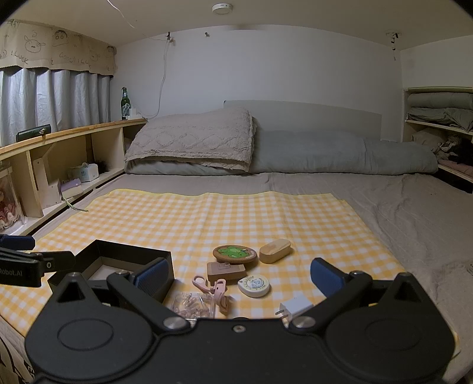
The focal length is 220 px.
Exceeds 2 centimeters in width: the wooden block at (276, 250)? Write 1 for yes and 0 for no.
1
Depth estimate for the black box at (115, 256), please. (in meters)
It's about 0.418 meters away.
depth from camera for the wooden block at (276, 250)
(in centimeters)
It's 47.7 centimeters away.
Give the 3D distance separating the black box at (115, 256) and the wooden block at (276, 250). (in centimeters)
I'd say 36.0 centimeters.
